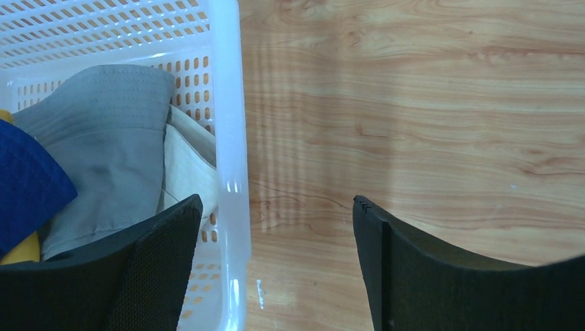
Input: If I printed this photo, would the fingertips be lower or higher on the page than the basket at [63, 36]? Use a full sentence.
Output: In the photo, the fingertips appear lower than the basket at [63, 36].
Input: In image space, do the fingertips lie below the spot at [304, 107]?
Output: Yes.
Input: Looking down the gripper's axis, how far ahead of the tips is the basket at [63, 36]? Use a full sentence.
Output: The fingertips would draw even with the basket at [63, 36] after a forward move of 17cm.
